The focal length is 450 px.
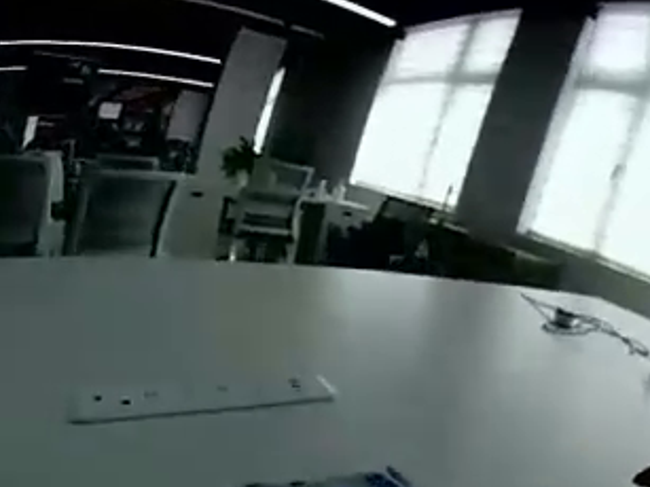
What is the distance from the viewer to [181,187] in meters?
1.657

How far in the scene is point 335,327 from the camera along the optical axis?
2.336 ft

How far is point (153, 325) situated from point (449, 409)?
420 millimetres

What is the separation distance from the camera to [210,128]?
5579 mm

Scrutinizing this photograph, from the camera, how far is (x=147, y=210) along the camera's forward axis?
1.618 meters

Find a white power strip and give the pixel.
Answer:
[204,397]

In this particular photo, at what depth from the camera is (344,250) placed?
2799mm

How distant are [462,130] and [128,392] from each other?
3.424 metres

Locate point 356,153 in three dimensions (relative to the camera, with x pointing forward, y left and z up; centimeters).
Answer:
(466.2, -28.4, 93.3)

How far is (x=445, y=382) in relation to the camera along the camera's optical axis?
56.1 centimetres

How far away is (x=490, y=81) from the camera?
3270 millimetres

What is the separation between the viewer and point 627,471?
368 millimetres

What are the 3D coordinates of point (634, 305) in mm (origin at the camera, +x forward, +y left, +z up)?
(1916, -1589, -278)

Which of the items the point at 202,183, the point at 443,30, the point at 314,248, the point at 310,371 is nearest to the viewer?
the point at 310,371

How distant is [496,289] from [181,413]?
3.739 ft

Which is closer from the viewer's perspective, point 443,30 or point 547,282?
point 547,282

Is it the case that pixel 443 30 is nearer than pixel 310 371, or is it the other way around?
pixel 310 371

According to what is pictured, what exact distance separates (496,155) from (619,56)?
112.2 centimetres
